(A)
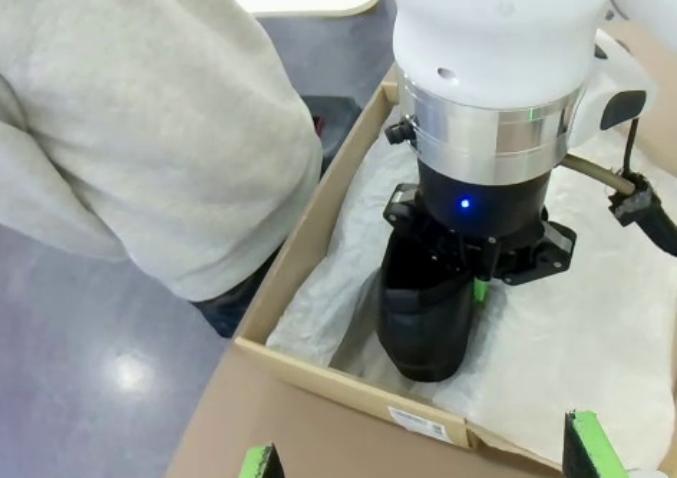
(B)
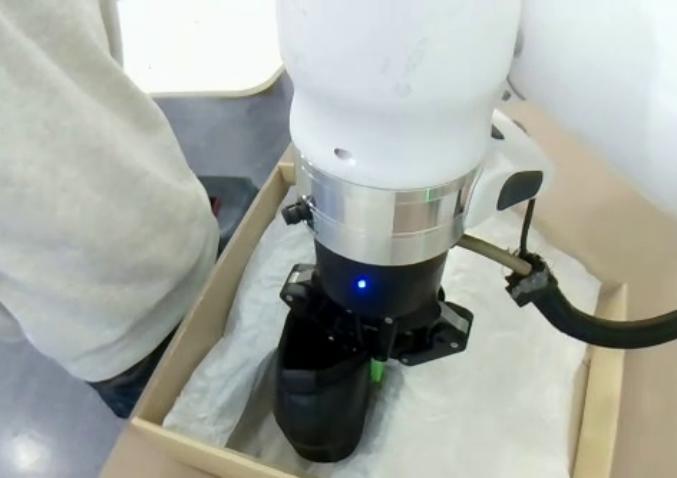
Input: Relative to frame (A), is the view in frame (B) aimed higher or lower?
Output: Higher.
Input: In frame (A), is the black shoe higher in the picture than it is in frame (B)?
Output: Yes.
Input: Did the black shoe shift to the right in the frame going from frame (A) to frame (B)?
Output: No.
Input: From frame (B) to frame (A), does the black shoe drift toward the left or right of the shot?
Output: Right.
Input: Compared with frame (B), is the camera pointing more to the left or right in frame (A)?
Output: Left.
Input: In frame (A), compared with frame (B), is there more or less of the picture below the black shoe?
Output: More.
